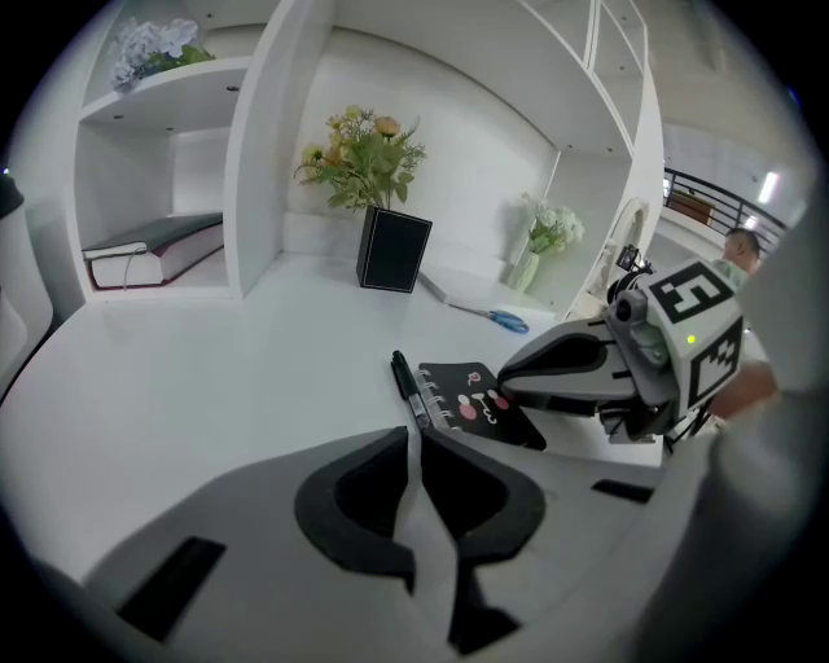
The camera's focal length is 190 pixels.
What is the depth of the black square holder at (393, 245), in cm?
28.5
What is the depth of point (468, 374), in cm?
17.2
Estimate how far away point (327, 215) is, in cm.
34.7
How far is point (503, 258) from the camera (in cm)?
58.5
